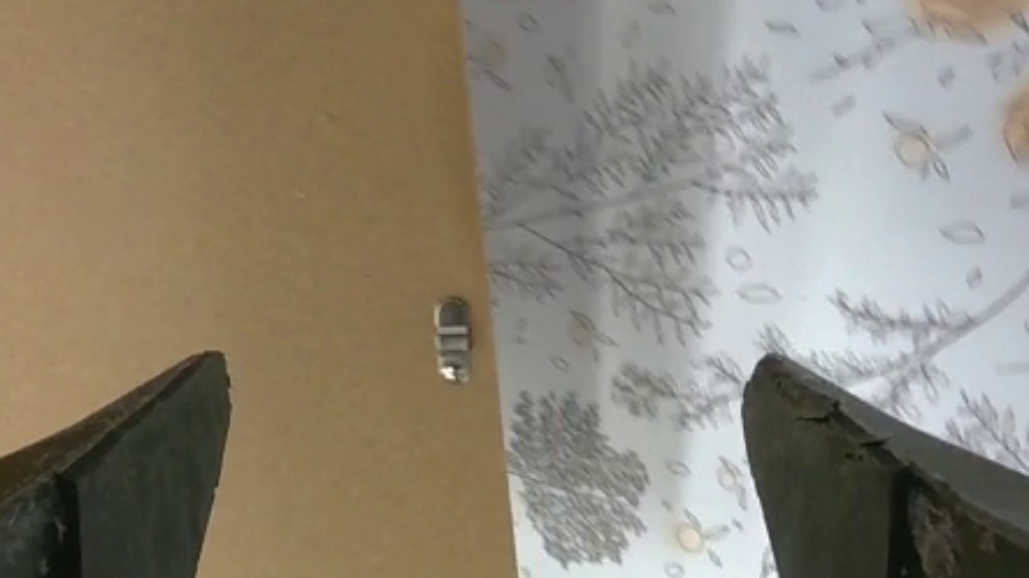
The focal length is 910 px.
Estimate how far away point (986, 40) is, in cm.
21.0
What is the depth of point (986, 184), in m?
0.215
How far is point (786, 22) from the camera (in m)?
0.239
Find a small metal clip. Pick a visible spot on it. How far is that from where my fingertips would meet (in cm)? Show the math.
Where the fingertips would meet: pixel (482, 375), depth ~ 14.9 cm
Small metal clip: pixel (449, 321), depth ~ 22.3 cm
Forward = object depth - fingertip depth = 22.3 - 14.9 = 7.4 cm
Right of the fingertips ~ -0.9 cm
Down from the fingertips ~ -0.5 cm
Distance = sqrt(forward**2 + right**2 + down**2) = sqrt(7.4**2 + (-0.9)**2 + (-0.5)**2) = 7.5 cm
